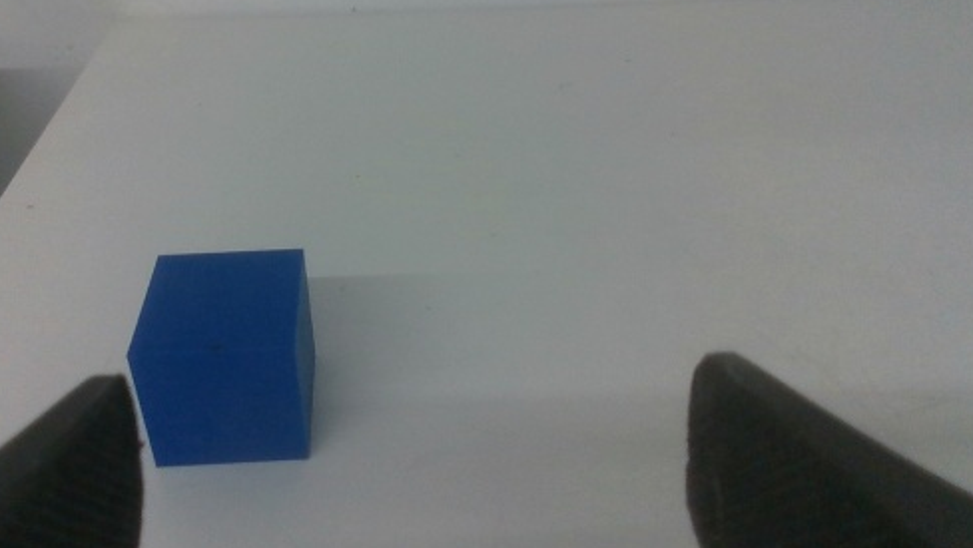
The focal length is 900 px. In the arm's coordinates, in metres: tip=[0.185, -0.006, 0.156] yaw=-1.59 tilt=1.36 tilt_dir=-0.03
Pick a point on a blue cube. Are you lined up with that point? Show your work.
Blue cube: at (226, 355)
Where the gripper would land if lowered straight down: below the picture
Error right in the picture: about -0.054 m
Error up in the picture: about 0.116 m
Picture right, in the arm's axes = (cos(yaw), sin(yaw)) = (cos(-1.59), sin(-1.59)) = (-0.019, -1.000)
Picture up, in the arm's axes = (-sin(yaw), cos(yaw)) = (1.000, -0.019)
Move = error right * picture right + error up * picture up = -0.054 * (-0.019, -1.000) + 0.116 * (1.000, -0.019) = (0.117, 0.052) m
New position = tip + move = (0.185, -0.006) + (0.117, 0.052) = (0.302, 0.046) m
Distance to move = sqrt(0.117^2 + 0.052^2) = 0.128 m
Lined up (within 0.02 m)? 0.128 >= 0.02, so no
